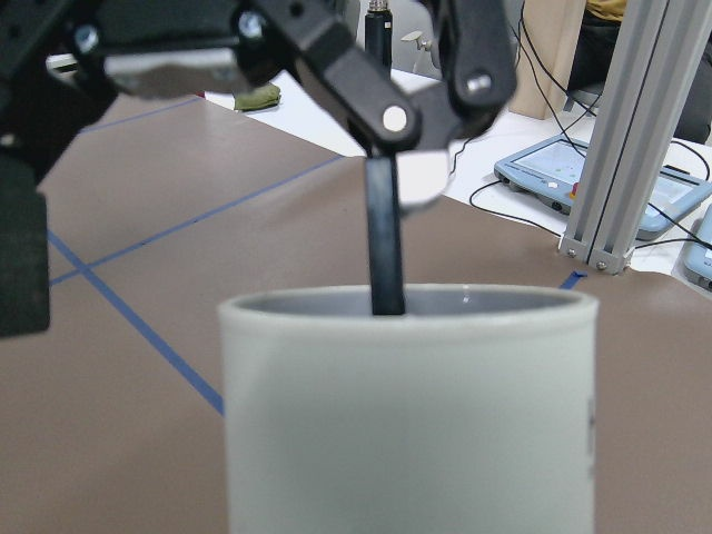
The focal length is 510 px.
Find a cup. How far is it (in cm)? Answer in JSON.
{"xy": [441, 417], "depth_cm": 9.6}
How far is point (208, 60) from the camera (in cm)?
12.2
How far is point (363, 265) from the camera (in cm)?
56.3
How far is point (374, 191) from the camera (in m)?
0.129
